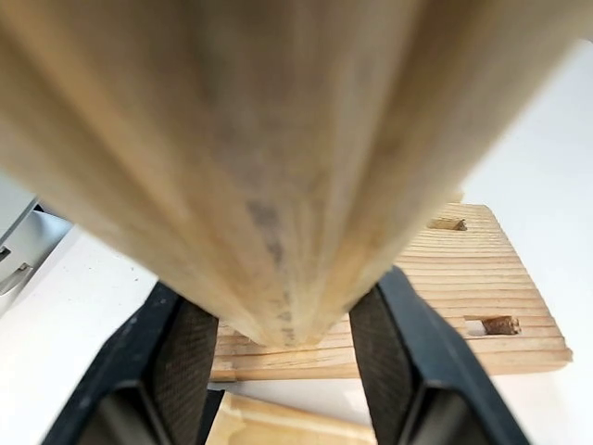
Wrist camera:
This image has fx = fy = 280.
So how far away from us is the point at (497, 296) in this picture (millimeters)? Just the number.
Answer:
164
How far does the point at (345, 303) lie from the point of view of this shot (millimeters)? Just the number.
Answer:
77
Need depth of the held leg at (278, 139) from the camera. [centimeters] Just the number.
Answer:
3.8
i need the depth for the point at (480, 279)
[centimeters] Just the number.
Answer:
17.0
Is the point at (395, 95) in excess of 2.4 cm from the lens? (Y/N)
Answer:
Y
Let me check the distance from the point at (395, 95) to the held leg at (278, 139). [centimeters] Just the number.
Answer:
1.6
